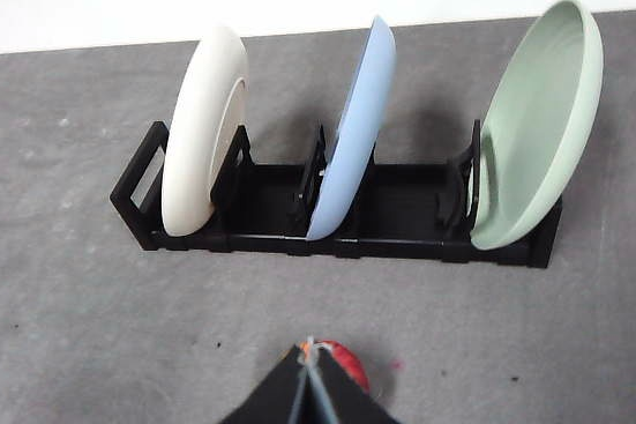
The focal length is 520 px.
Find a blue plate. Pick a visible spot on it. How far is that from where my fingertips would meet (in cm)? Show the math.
Where the fingertips would meet: pixel (313, 356), depth ≈ 13.4 cm
Blue plate: pixel (351, 126), depth ≈ 37.1 cm
Ahead = object depth - fingertip depth = 37.1 - 13.4 = 23.7 cm
Right of the fingertips ≈ 2.7 cm
Down from the fingertips ≈ -11.8 cm
Straight-line distance = √(ahead² + right² + down²) = √(23.7² + 2.7² + (-11.8)²) = 26.6 cm
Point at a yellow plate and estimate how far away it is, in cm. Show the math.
Position in the image: (204, 128)
Edges: (176, 236), (232, 31)
Span in the image = √((232 - 176)² + (236 - 31)²) = 213 px
True span ≈ 18.2 cm
Distance from the camera = focal length · true span / span in the image = 520 · 18.2 / 213 = 44.4 cm
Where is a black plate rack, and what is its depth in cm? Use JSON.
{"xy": [269, 212], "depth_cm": 55.5}
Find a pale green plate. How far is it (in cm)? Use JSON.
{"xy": [538, 126], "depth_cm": 43.3}
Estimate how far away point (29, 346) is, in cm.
50.3
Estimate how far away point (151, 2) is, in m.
0.79
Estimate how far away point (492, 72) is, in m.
0.64
